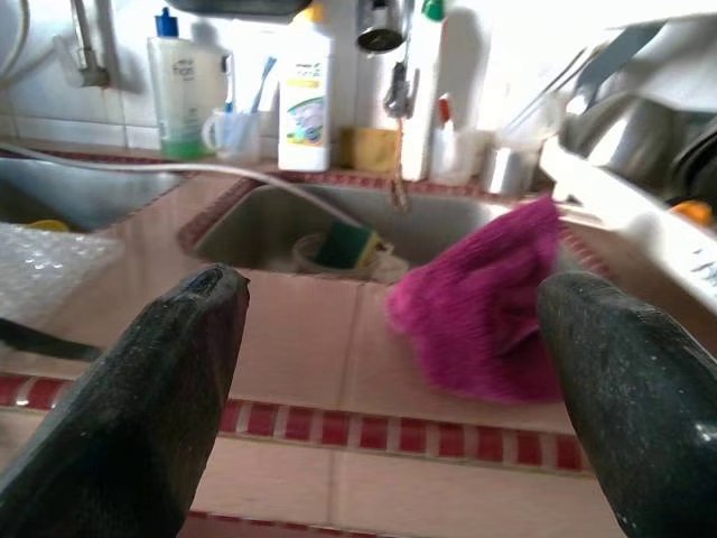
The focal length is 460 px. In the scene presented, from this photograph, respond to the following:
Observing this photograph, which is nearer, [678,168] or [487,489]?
[487,489]

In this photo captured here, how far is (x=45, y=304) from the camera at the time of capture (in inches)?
11.15

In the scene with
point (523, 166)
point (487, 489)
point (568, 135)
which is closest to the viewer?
point (487, 489)

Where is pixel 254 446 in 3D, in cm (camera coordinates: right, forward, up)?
(-5.0, 21.7, -9.1)

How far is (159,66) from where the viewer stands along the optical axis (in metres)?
0.641

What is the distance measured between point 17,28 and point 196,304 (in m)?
0.871

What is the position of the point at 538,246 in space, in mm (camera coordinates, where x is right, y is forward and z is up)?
(109, 266, 10)

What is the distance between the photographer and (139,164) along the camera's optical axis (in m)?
0.667

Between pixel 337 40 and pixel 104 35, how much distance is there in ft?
1.181

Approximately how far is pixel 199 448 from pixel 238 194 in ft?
1.738

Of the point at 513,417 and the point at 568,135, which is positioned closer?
the point at 513,417

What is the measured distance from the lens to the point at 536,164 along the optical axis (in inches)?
24.42

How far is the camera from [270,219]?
0.637m

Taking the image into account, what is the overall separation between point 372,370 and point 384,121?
1.675 feet

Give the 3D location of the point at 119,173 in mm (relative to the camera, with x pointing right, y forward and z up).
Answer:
(-358, 668, 134)

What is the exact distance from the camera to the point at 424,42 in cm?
57.4

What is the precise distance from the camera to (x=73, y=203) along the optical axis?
69.7 centimetres

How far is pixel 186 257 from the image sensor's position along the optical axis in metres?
0.387

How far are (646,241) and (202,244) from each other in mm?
398

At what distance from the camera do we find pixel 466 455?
0.696ft

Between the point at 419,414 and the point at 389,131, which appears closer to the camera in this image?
the point at 419,414

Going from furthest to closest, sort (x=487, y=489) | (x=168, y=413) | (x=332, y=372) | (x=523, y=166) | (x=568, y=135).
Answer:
(x=523, y=166), (x=568, y=135), (x=332, y=372), (x=487, y=489), (x=168, y=413)

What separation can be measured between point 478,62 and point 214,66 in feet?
1.301
